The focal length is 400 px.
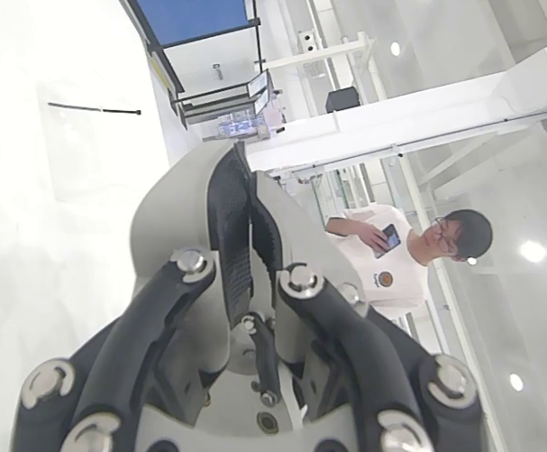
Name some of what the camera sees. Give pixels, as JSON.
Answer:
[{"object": "clear sheet", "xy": [82, 161]}]

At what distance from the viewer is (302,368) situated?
0.10 meters

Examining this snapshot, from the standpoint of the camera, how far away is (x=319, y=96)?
4.71 metres

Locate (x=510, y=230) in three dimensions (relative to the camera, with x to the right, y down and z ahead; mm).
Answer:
(2213, -25, 4069)

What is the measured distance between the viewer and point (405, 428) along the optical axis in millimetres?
70

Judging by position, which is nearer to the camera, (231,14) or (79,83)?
(79,83)

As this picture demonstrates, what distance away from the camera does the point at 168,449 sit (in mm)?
71

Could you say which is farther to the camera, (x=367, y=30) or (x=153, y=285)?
(x=367, y=30)

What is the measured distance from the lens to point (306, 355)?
94mm

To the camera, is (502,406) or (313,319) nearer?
(313,319)

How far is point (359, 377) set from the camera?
0.08 metres

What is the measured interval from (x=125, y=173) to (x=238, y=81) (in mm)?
3067

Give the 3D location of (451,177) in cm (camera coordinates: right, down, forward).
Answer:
(193.7, -59.4, 456.0)

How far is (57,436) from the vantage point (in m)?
0.07

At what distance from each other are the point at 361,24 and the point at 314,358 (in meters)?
5.51

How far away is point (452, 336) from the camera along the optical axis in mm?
5013

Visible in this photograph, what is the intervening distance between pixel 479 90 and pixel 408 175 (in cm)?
153.6
